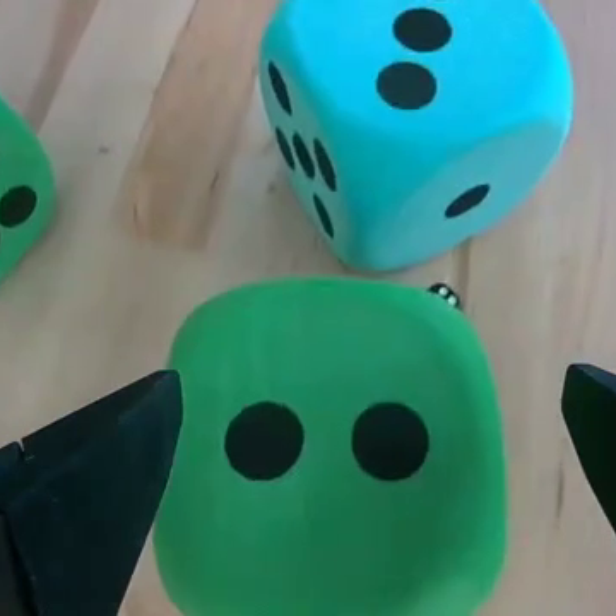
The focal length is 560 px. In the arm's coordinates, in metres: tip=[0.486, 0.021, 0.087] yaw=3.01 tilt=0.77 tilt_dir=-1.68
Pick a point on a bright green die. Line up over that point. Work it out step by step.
Bright green die: at (331, 515)
Spot straight below the gripper: (385, 417)
Error right in the picture ≈ -0.011 m
Error up in the picture ≈ -0.021 m
Picture right, in the arm's axes = (cos(yaw), sin(yaw)) = (cos(3.01), sin(3.01)) = (-0.991, 0.131)
Picture up, in the arm's axes = (-sin(yaw), cos(yaw)) = (-0.131, -0.991)
Move = error right × picture right + error up × picture up = -0.011 × (-0.991, 0.131) + (-0.021) × (-0.131, -0.991) = (0.014, 0.019) m
Target = tip + move = (0.486, 0.021) + (0.014, 0.019) = (0.500, 0.040) m
Length of the move = √(0.014² + 0.019²) = 0.024 m
Lined up to begin with (within 0.02 m)? 0.024 ≥ 0.02, so no
